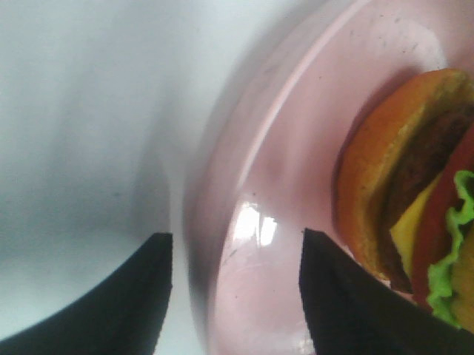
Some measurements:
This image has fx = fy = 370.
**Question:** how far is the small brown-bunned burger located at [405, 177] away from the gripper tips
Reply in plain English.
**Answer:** Straight-line range from the fingertips to the small brown-bunned burger located at [405, 177]: 7.8 cm.

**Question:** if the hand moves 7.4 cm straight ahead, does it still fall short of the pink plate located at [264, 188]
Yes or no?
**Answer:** no

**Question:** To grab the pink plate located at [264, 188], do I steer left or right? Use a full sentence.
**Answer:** The side of the gripper that the pink plate located at [264, 188] is on is the right.

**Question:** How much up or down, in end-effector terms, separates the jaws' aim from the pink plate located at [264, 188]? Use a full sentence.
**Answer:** In gripper coordinates, the vertical delta from the gripper's pointing axis to the pink plate located at [264, 188] is 0.7 cm up.

